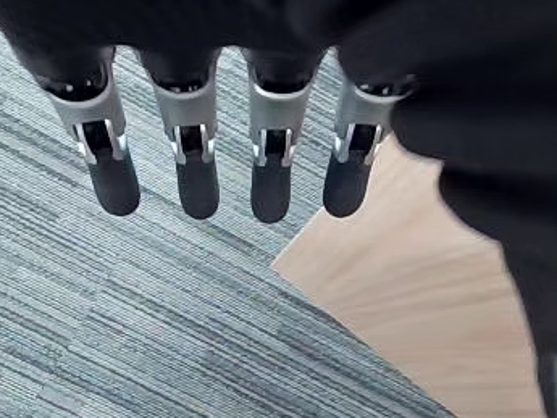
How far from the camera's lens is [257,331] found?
2.018 feet

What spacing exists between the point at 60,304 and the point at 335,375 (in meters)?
0.357

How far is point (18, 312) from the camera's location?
0.552 m

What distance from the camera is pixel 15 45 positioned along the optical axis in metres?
0.078

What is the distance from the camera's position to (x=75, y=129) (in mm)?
126

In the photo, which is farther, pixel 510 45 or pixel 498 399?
pixel 498 399

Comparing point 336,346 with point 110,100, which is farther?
point 336,346

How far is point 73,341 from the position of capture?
1.822 feet

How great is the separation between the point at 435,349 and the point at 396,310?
6.0cm

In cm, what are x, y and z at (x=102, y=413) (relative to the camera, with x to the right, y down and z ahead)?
(-20.6, 23.9, 53.3)

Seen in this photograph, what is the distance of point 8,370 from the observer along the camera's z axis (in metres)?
0.526

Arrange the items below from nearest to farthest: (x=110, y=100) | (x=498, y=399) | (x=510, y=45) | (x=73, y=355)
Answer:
(x=510, y=45)
(x=110, y=100)
(x=498, y=399)
(x=73, y=355)

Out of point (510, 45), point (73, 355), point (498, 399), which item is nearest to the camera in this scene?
point (510, 45)

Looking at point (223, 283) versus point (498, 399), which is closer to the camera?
point (498, 399)

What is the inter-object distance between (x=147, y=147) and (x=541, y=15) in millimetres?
661

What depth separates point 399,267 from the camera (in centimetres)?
41.8

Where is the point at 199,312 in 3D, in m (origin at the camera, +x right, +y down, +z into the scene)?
(-0.100, 0.131, 0.605)

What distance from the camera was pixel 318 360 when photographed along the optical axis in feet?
2.036

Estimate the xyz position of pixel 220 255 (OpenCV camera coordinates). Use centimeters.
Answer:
(-7.7, 6.2, 64.0)

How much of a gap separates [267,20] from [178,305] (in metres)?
0.569

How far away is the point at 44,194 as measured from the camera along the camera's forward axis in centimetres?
61.2

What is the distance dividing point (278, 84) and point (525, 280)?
0.093 meters

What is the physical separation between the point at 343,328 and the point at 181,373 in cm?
22.2
